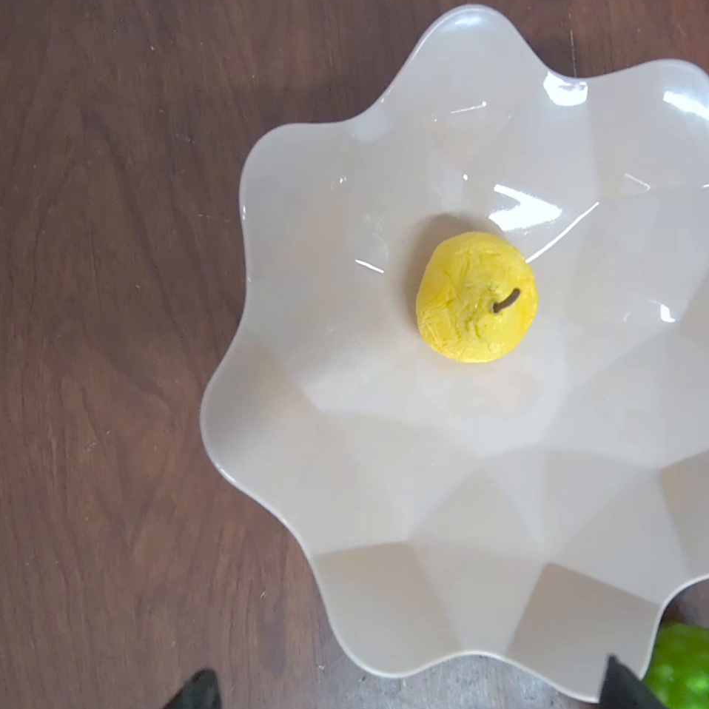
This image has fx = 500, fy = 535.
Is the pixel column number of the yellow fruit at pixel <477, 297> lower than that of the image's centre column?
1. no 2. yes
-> 1
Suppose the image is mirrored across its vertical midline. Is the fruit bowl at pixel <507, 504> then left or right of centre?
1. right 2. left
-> 2
